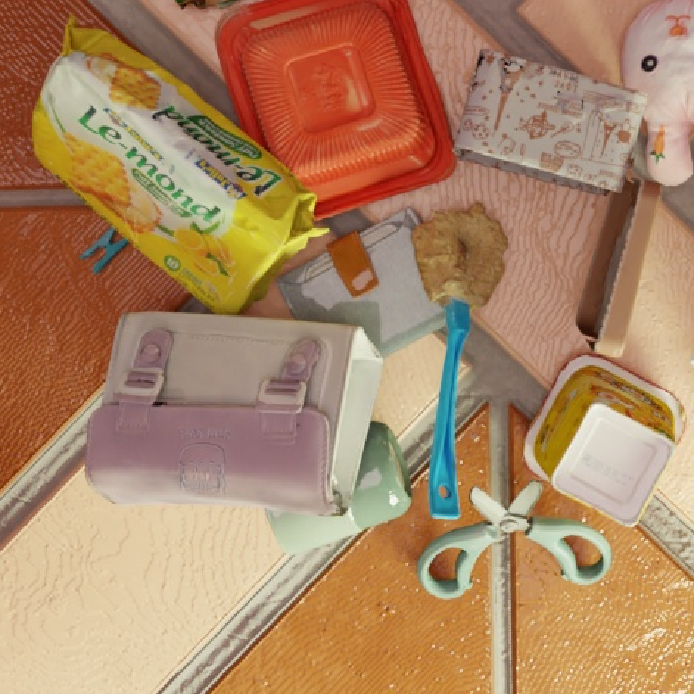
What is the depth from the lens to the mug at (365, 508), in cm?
109.7
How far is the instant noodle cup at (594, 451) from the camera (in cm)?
107.6
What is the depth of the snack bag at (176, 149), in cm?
105.4
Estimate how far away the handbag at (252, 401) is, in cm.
104.4
